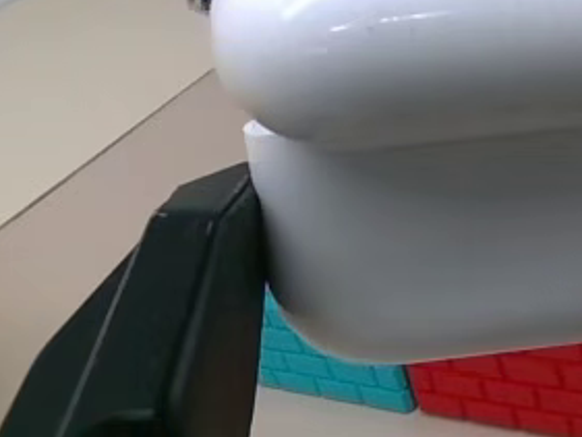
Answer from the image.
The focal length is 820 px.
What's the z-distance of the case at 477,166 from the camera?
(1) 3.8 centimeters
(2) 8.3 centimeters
2

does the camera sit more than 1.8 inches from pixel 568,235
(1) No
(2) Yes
2

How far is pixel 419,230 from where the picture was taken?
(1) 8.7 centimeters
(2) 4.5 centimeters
1

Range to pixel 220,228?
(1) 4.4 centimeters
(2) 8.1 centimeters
2

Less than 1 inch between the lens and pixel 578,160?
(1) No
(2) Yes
1

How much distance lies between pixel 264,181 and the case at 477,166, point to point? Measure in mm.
23 millimeters

